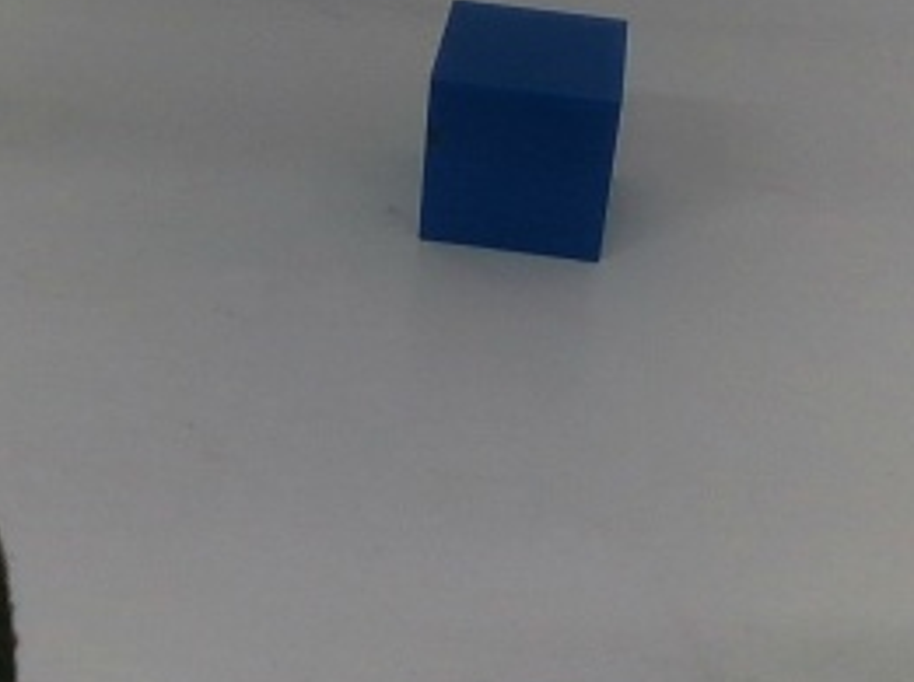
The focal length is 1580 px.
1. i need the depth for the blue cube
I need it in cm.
about 42.2 cm
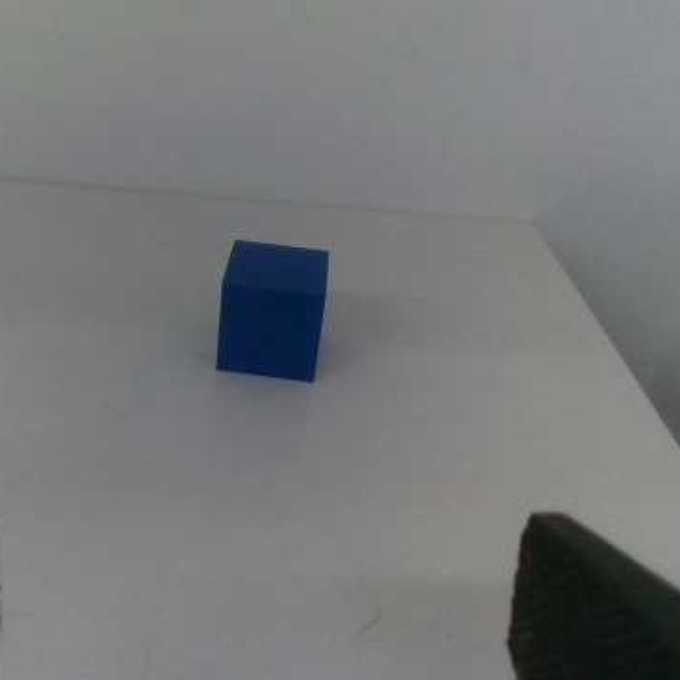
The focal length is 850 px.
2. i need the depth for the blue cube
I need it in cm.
about 42.1 cm
